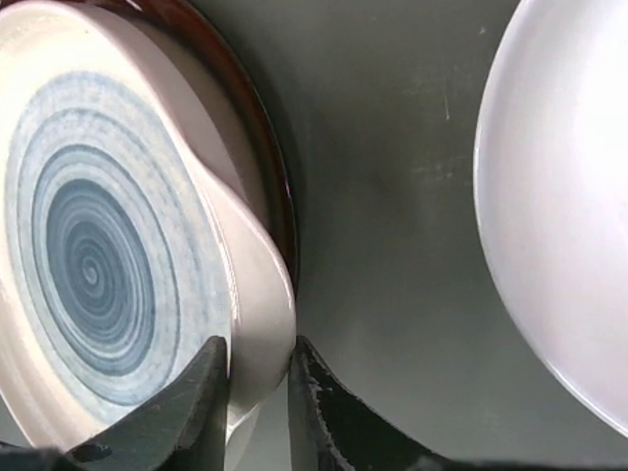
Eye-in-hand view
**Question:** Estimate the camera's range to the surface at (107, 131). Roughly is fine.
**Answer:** I'd estimate 180 mm.

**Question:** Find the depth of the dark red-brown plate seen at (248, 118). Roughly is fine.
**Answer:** The dark red-brown plate seen at (248, 118) sits about 178 mm away.

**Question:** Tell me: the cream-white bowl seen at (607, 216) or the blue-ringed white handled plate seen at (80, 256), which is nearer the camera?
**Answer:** It's the cream-white bowl.

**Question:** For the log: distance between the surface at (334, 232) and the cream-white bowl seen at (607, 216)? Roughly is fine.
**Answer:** About 85 mm apart.

